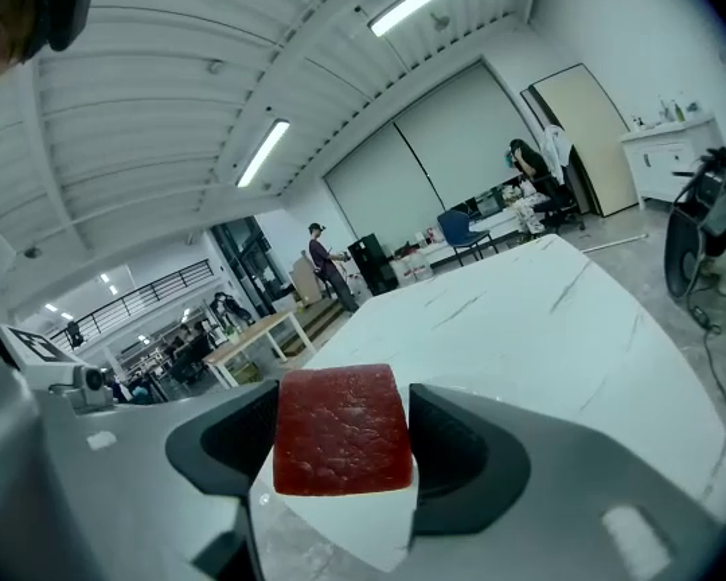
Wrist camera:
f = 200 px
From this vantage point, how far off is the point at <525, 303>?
0.33 meters
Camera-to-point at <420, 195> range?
3.42 meters
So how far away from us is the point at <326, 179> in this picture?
4.00 meters
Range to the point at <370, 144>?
3.34 meters
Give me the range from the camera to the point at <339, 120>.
2.82 meters
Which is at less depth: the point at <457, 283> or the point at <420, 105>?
the point at <457, 283>
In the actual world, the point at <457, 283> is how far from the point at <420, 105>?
3.77 meters
